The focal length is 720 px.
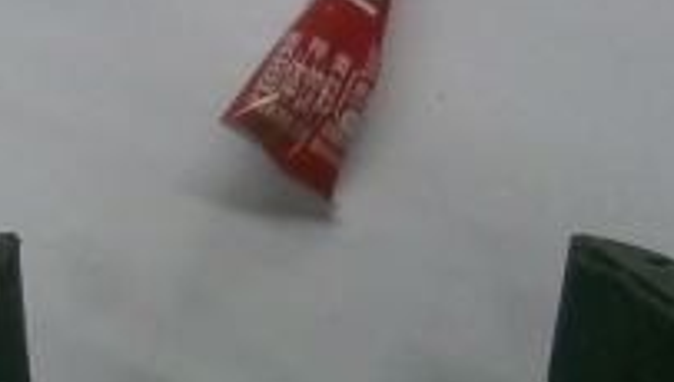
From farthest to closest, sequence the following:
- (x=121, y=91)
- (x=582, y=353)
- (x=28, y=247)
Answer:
(x=121, y=91) > (x=28, y=247) > (x=582, y=353)

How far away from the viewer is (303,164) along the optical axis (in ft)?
0.437

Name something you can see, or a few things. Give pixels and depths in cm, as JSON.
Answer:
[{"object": "red sachet", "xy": [343, 38], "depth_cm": 13.6}]

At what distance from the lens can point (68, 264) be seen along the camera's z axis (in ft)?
0.409

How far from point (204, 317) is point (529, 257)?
0.197 ft

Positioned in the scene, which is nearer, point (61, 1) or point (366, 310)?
point (366, 310)

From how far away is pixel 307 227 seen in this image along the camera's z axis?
135 mm

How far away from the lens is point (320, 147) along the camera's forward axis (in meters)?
0.133

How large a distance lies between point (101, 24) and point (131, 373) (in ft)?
0.261

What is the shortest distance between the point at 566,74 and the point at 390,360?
0.076 m

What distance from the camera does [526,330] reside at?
130 millimetres

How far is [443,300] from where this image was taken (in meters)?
0.131

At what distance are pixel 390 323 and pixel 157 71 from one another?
7.1 centimetres

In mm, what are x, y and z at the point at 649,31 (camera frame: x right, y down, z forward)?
(67, -35, 172)

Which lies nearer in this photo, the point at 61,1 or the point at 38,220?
the point at 38,220

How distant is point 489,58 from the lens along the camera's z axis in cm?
16.2

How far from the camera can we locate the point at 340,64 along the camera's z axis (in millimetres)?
135

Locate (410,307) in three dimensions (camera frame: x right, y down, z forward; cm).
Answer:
(1.2, 2.0, 12.9)
